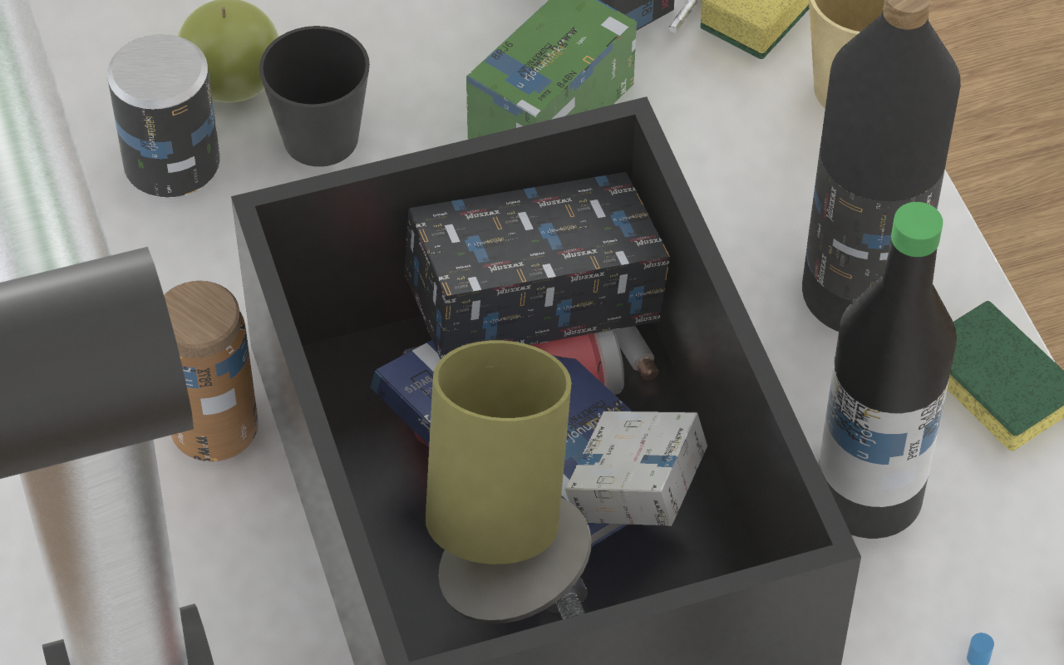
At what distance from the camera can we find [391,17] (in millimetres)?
2183

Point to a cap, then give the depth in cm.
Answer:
[980,649], 180.8 cm

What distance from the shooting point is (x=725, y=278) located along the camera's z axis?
1.807 m

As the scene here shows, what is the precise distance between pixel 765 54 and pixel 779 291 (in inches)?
9.25

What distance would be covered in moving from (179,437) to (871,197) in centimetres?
51.1

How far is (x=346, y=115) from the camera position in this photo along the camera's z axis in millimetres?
2041

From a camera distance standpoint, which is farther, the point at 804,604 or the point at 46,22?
the point at 46,22

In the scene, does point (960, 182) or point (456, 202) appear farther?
point (960, 182)

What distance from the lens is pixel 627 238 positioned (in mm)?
1874

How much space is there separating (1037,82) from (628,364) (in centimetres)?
154.5

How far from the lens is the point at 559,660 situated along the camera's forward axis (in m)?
1.657

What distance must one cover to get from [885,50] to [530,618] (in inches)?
17.69

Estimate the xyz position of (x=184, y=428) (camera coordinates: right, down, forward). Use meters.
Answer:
(-0.159, 0.044, 1.238)

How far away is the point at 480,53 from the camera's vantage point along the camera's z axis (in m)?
2.160

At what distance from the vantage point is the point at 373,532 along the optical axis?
188.3 centimetres

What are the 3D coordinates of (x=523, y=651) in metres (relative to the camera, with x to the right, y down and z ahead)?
(-0.005, 0.192, 1.635)

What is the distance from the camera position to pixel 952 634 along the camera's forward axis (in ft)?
6.032

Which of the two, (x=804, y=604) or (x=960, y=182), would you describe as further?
(x=960, y=182)
